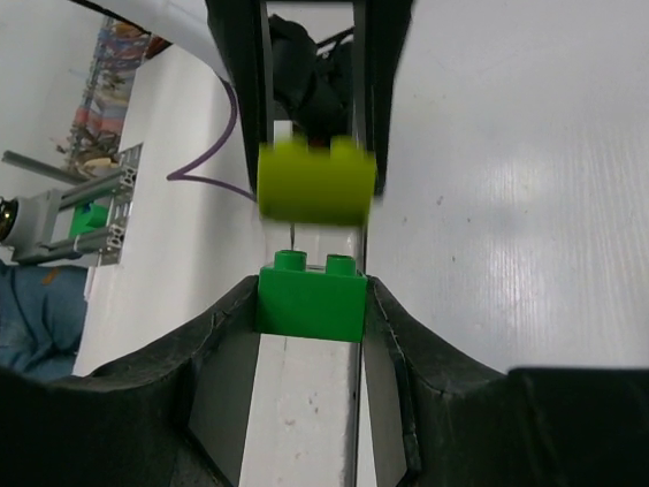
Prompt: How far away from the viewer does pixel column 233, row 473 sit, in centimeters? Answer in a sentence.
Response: The z-distance from the camera to pixel column 233, row 473 is 10.4 cm.

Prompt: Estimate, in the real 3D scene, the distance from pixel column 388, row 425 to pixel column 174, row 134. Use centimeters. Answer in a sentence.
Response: Pixel column 388, row 425 and pixel column 174, row 134 sit about 81.3 cm from each other.

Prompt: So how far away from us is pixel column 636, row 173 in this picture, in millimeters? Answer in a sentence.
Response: The depth of pixel column 636, row 173 is 345 mm.

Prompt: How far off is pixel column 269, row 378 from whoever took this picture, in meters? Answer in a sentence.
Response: From the lens, pixel column 269, row 378 is about 0.522 m away.

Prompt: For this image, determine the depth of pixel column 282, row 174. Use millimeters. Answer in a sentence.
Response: From the viewpoint of this photo, pixel column 282, row 174 is 121 mm away.

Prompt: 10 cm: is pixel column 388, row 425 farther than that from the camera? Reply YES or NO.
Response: NO.

